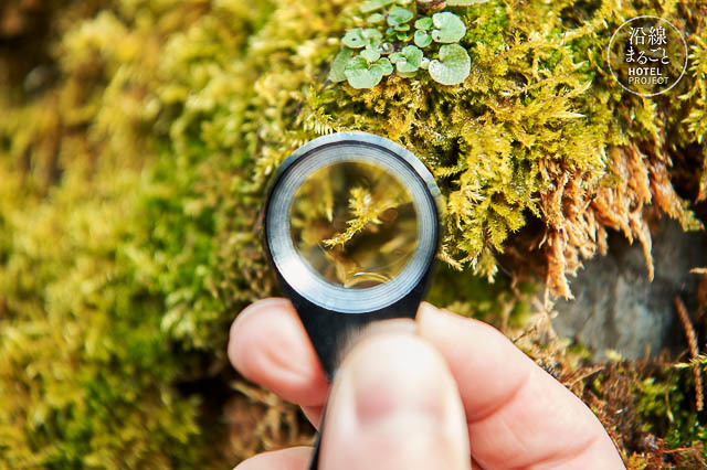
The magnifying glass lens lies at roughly one hundred one millimetres from the camera.
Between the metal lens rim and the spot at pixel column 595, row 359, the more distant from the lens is the spot at pixel column 595, row 359.
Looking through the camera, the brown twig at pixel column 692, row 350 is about one hundred thirteen millimetres away.
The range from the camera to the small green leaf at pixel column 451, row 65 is ninety-seven millimetres.
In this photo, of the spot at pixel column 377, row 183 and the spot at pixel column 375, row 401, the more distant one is the spot at pixel column 377, row 183.
